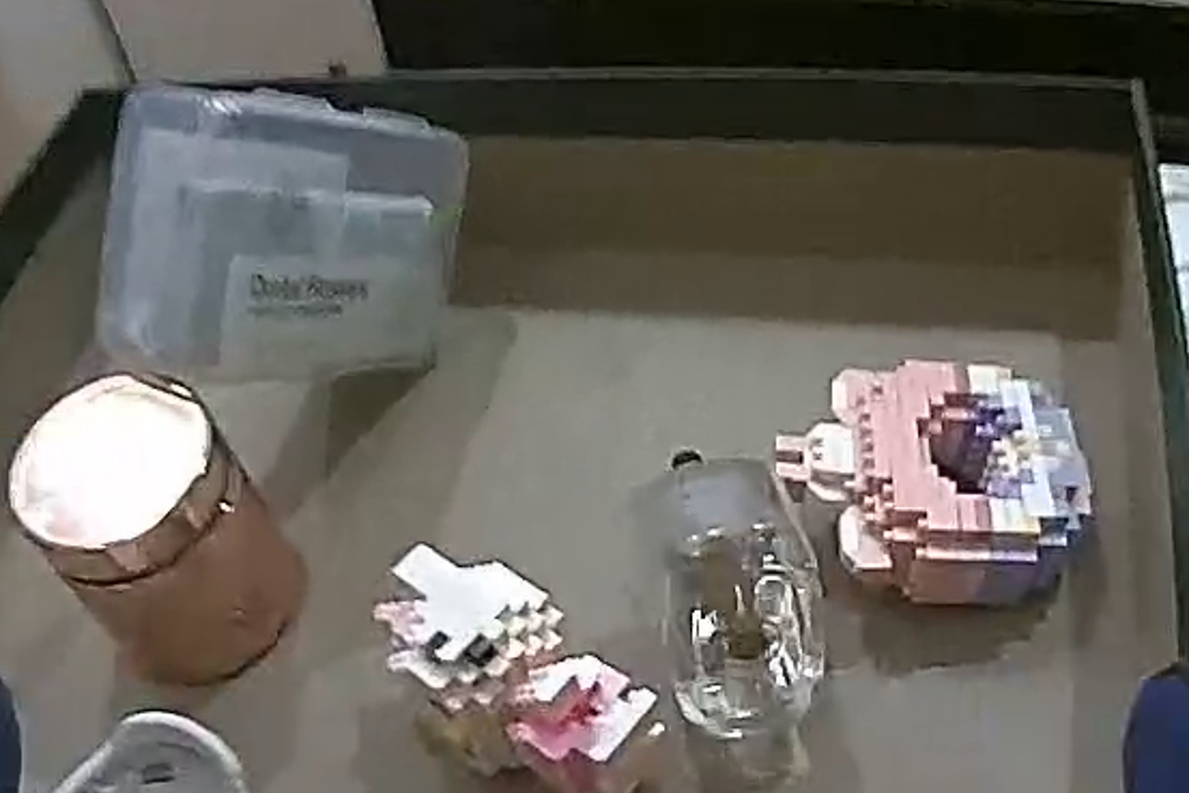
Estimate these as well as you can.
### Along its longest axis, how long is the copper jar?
2.7 inches.

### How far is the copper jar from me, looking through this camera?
9.7 inches.

